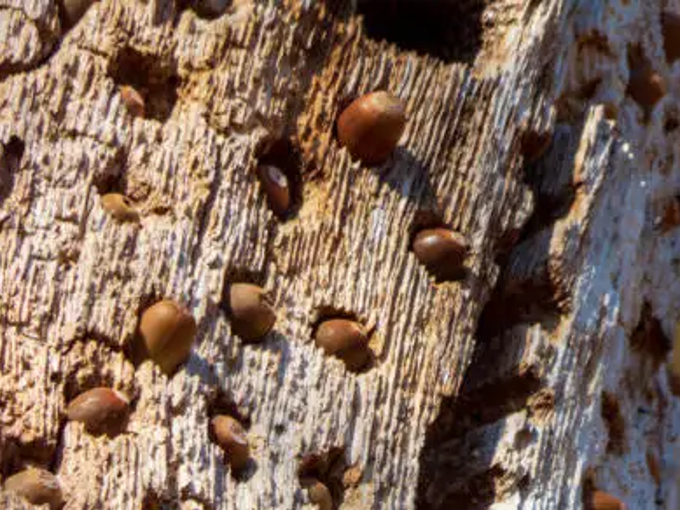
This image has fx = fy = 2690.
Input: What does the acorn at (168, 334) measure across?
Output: ~0.6 inches.
